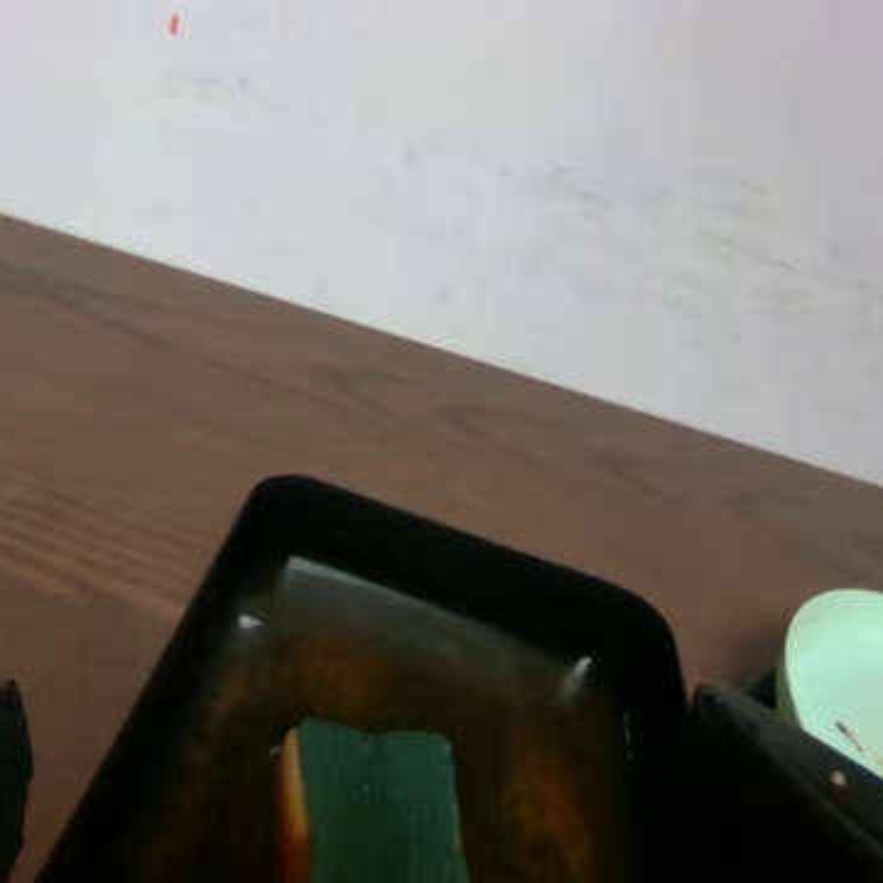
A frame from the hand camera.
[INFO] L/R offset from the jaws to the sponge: 0.7 centimetres to the right
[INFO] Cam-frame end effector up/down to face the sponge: down
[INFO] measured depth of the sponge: 23.7 centimetres
